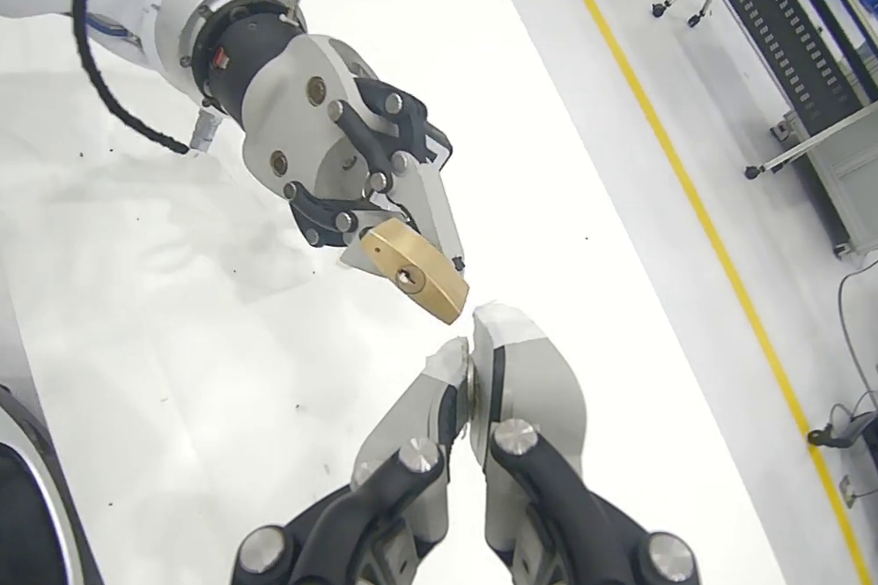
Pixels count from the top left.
(1) How long does the brass lock at pixel <397, 250> measure from end to end?
1) 200 millimetres
2) 46 millimetres
3) 96 millimetres
Solution: 2
(2) Tell me the distance from the camera to the brass lock at pixel <397, 250>.
1) 223 millimetres
2) 463 millimetres
3) 155 millimetres
4) 321 millimetres
Solution: 3
